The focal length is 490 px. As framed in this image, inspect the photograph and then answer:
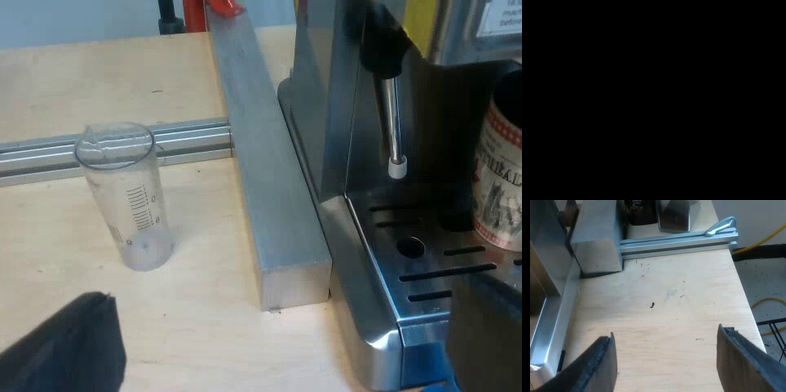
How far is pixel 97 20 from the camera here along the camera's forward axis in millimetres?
1042

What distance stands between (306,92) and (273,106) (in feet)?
0.272

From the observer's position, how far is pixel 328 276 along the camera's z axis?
0.345 meters

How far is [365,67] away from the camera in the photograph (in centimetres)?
30.2

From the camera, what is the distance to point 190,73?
61.5 cm

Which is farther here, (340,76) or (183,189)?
(183,189)

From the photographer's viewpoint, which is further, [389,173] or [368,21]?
[389,173]

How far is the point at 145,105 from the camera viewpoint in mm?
566

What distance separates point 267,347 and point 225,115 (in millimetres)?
256

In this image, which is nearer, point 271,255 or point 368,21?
point 368,21

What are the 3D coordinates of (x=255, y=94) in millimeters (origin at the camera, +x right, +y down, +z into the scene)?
(-12, -110, 482)

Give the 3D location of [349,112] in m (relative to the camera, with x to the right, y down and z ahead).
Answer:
(0.055, -0.064, 0.331)

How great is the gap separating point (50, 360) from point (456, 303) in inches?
3.33

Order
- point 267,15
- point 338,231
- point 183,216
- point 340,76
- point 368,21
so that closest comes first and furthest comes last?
point 368,21 → point 340,76 → point 338,231 → point 183,216 → point 267,15

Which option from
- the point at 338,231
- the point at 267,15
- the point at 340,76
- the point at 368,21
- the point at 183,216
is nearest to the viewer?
the point at 368,21

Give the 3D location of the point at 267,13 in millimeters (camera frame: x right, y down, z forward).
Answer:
(1, -395, 1009)

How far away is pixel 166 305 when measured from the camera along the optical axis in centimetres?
36.7

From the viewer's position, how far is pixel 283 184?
38.4 centimetres

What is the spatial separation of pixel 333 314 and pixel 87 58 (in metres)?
0.479

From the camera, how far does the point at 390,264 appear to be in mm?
325

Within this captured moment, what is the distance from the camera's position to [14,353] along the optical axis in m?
0.089

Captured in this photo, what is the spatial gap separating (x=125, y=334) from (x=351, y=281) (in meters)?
0.163
